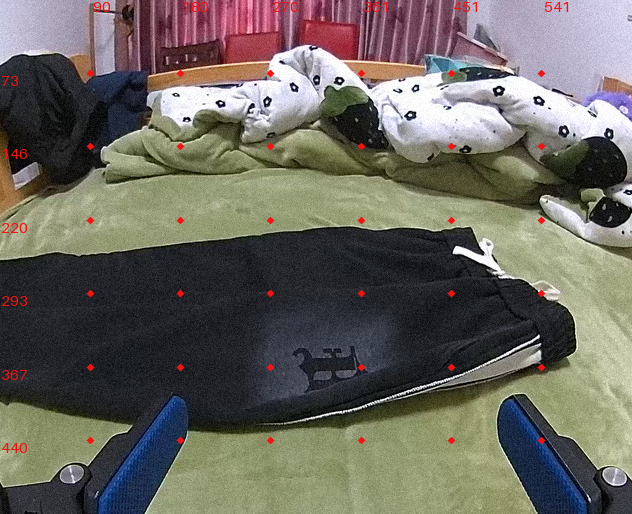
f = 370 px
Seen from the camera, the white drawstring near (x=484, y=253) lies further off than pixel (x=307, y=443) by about 8.0 in.
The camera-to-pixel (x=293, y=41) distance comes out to 82.0 in.
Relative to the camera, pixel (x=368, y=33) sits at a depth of 83.0 in.
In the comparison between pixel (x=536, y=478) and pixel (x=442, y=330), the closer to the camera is pixel (x=536, y=478).
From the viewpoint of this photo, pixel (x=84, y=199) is 31.8 in away.
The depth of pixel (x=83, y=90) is 34.2 in.
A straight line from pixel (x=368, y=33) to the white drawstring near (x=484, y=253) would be 86.1 in long.
